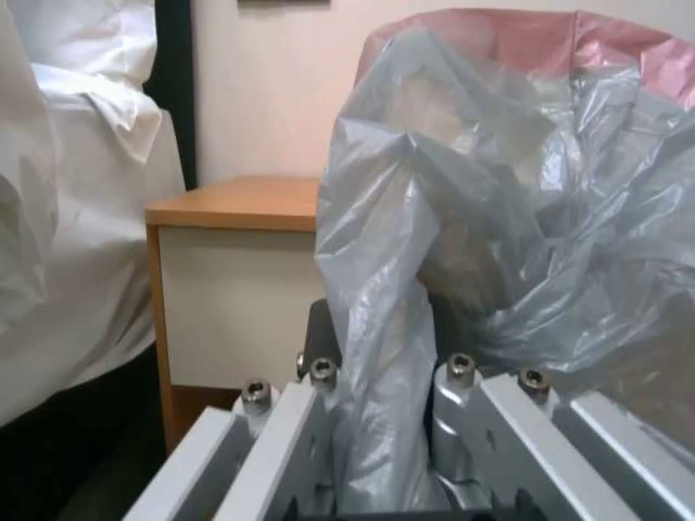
The depth of point (90, 411) is 42.6 cm.
The depth of point (93, 115) is 41.4 cm.
The depth of point (506, 430) is 7.9 cm.
The depth of point (323, 133) is 68.3 cm.
